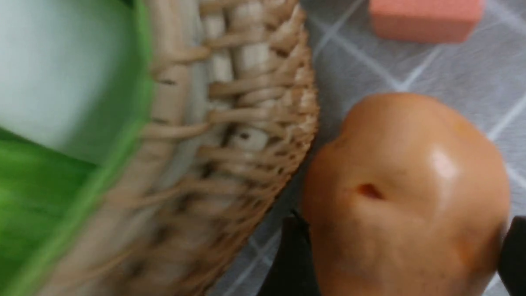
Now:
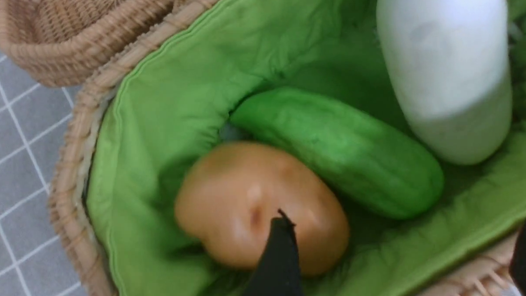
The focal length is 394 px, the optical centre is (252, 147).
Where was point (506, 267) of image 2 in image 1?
on the gripper
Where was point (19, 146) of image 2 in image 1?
out of view
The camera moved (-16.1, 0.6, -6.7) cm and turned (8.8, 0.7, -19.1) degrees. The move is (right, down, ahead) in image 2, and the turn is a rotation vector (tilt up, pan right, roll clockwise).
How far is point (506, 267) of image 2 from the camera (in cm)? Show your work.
Match in image 1: it moves with the camera, so can't triangulate
Depth ≈ 13.0 cm
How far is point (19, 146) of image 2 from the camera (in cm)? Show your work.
Match in image 1: out of view, so can't triangulate
Depth ≈ 31.8 cm
